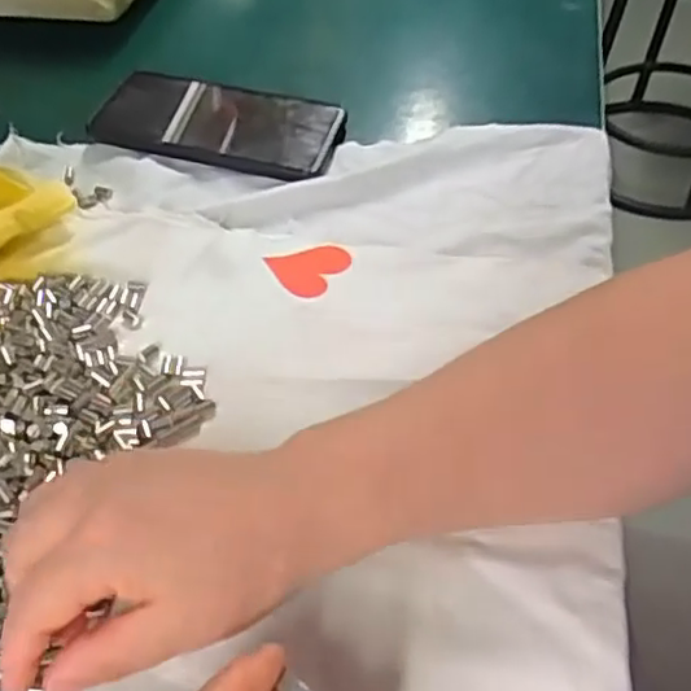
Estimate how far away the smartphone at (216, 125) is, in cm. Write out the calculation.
Opposite edges: (103, 104), (336, 148)
Real size across the view ≈ 15.8 cm
Apparent size = √((336 − 103)² + (148 − 104)²) = 237 px
Focal length ≈ 810 px
Distance = focal length × real size / apparent size = 810 × 15.8 / 237 = 54.0 cm
